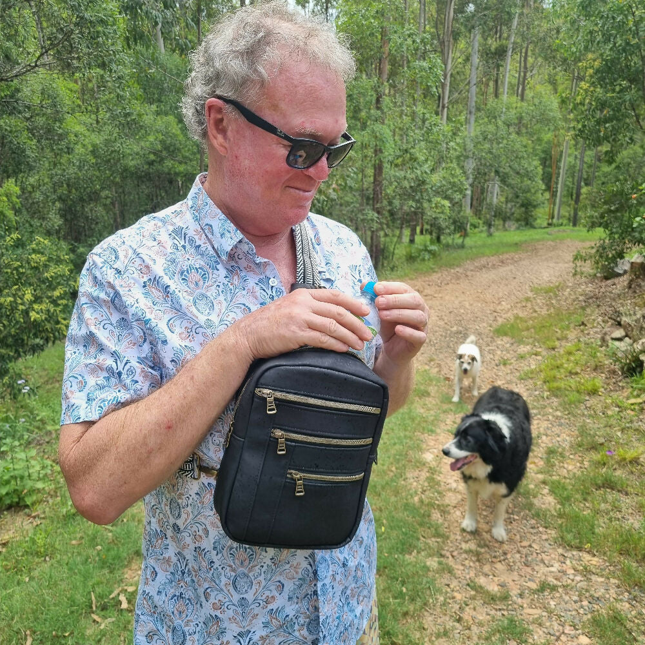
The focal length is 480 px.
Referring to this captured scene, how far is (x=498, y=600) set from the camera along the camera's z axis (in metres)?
3.52

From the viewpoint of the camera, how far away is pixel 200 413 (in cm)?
101

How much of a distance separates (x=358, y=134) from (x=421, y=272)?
15.9 feet

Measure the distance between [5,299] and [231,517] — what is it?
19.8 ft

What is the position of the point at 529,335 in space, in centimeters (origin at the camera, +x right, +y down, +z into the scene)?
(386, 24, 902)

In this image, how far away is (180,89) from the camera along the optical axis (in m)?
13.2

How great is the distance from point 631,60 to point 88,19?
9548 mm

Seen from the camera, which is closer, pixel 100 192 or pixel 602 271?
pixel 602 271

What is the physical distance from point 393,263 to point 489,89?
29.8m

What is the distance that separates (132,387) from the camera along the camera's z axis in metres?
1.07

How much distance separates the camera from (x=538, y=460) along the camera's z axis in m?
5.23

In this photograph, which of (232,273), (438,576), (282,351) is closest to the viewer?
(282,351)

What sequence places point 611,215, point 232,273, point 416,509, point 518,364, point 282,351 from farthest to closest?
point 611,215 → point 518,364 → point 416,509 → point 232,273 → point 282,351

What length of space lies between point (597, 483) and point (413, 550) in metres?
1.99

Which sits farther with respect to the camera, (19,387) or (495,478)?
(19,387)

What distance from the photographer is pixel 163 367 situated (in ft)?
3.71

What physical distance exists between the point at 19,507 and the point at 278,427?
450cm

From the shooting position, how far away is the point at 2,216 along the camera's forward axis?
6727 millimetres

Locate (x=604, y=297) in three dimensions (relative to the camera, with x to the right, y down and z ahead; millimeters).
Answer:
(5640, -497, 9672)

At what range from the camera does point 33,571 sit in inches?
140

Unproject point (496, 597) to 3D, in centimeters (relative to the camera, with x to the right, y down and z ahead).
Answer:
(128, 202, 354)

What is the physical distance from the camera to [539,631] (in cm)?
325

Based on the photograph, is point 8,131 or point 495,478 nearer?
point 495,478
